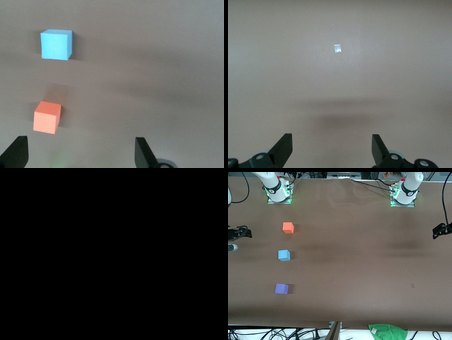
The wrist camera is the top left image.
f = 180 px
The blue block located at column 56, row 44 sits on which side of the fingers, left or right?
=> left
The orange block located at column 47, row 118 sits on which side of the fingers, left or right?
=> left
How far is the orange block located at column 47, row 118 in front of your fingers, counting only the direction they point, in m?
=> ~0.330 metres
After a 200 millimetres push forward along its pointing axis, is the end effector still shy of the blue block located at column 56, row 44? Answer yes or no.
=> yes
